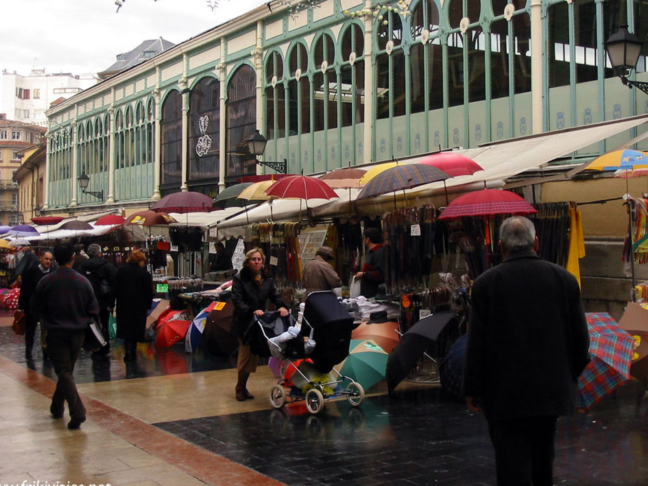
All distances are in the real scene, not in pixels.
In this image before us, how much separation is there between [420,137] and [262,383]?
8.47m

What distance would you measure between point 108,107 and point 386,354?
2753 cm

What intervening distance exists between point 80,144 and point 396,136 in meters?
23.8

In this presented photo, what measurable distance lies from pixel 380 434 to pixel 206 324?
600cm

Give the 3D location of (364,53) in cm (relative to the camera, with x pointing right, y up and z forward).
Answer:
(93, 437, 1878)

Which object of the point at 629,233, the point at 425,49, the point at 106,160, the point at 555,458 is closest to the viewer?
the point at 555,458

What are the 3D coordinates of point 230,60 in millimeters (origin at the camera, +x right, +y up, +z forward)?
(-2819, 5514, 24659)

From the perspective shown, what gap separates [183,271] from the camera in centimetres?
1973

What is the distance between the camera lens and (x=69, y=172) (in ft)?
131

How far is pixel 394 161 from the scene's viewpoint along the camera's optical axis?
14.2m

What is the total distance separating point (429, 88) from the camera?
56.0ft

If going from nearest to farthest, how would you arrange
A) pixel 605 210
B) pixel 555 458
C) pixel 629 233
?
pixel 555 458
pixel 629 233
pixel 605 210

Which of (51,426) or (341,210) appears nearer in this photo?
(51,426)

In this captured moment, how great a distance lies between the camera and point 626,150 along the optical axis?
9.12 m

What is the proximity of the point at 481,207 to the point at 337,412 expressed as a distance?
280 centimetres

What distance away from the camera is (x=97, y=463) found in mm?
6570

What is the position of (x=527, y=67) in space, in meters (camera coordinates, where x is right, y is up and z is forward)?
(3.64, 3.14, 14.63)

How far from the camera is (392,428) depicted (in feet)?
25.3

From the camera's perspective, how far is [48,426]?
7967 millimetres

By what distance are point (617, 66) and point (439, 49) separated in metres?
6.61

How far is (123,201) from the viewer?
32.6 meters

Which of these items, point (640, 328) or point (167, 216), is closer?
point (640, 328)

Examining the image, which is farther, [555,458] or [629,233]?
[629,233]
